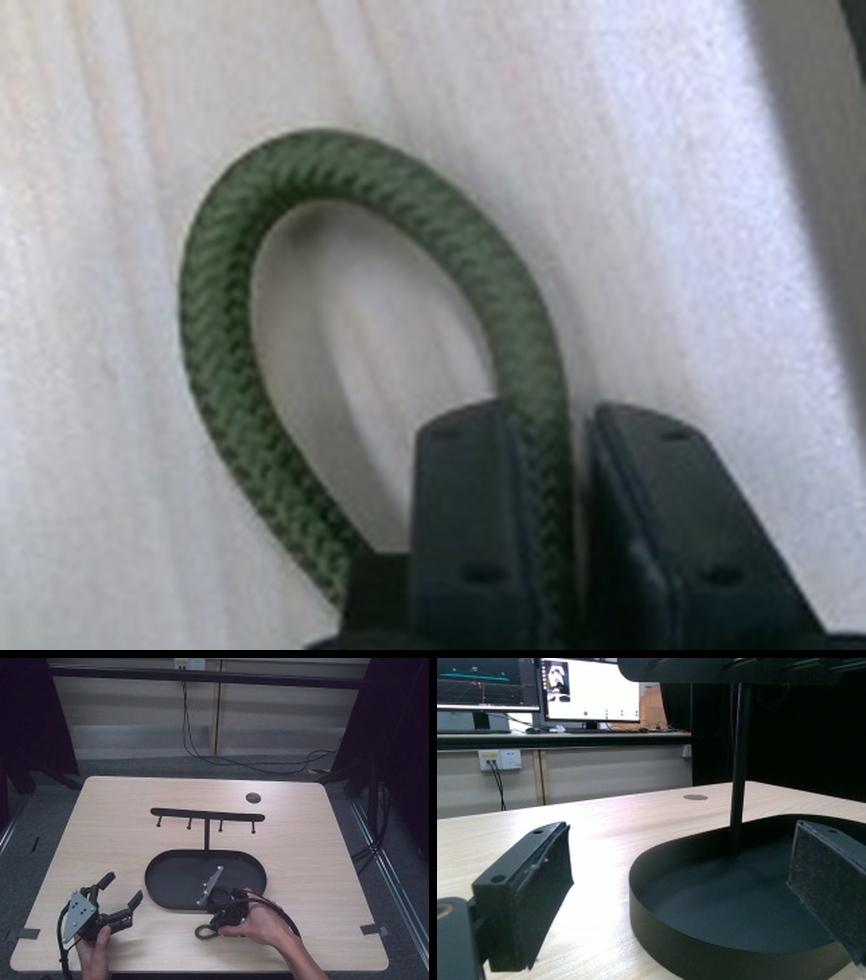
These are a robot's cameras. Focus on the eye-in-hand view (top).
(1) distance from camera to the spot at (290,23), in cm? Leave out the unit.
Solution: 12.0
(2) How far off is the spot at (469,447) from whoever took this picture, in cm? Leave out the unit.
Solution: 8.8
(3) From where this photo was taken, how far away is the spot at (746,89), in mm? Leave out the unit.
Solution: 113
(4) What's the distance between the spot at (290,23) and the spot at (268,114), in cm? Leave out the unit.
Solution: 1.0
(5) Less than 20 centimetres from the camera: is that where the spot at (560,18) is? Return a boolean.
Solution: True
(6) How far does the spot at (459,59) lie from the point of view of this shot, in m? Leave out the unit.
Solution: 0.117
